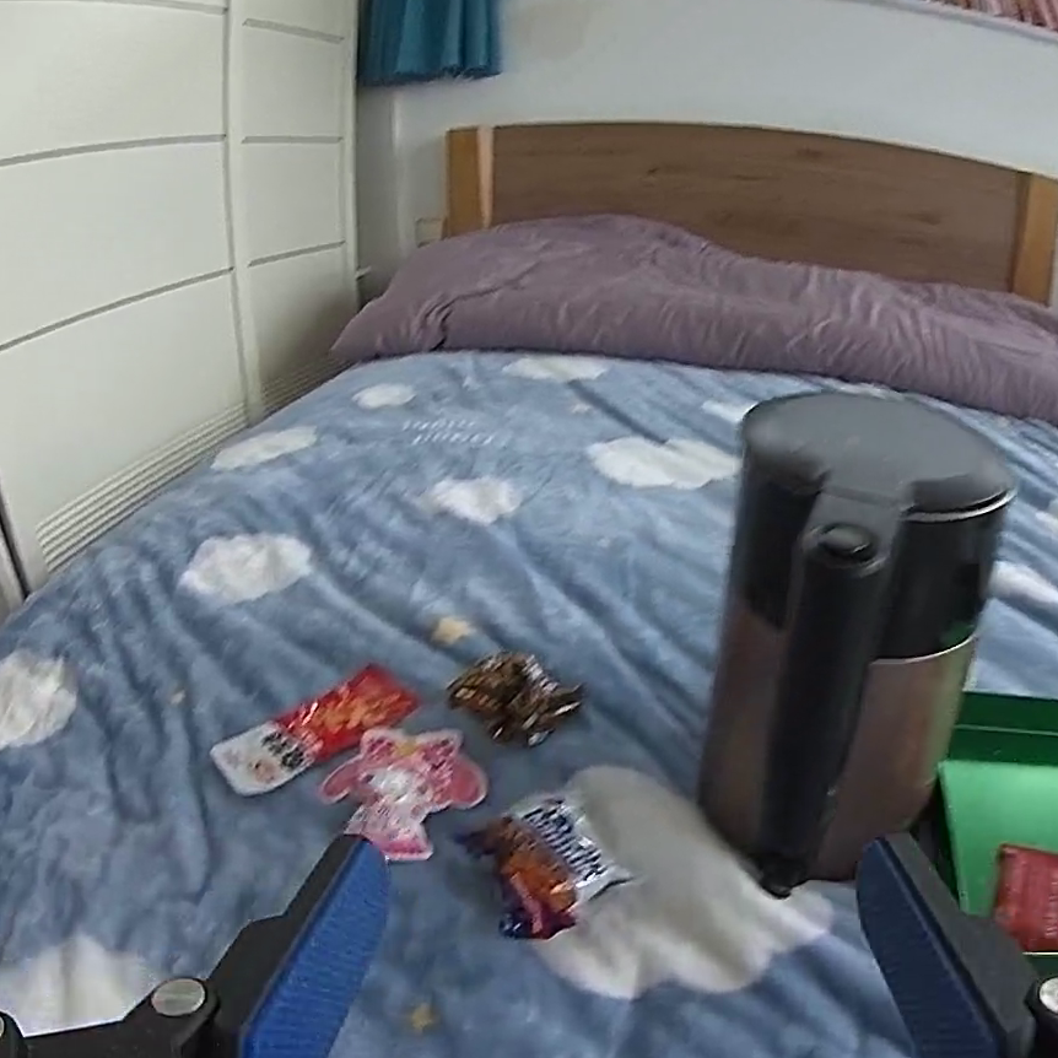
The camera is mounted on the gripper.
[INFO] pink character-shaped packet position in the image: (405,789)
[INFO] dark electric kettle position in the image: (846,641)
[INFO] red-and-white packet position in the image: (312,746)
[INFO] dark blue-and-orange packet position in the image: (554,858)
